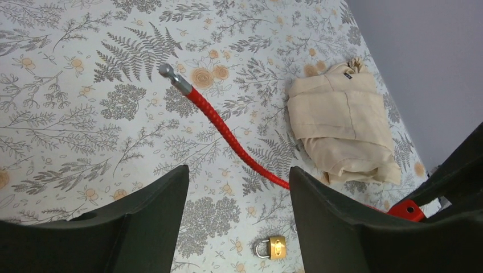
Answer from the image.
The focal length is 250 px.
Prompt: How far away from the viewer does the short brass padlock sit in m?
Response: 0.425 meters

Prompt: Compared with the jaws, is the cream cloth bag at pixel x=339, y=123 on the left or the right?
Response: right

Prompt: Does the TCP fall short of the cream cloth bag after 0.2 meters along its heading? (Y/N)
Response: Y

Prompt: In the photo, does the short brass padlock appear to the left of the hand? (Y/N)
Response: N

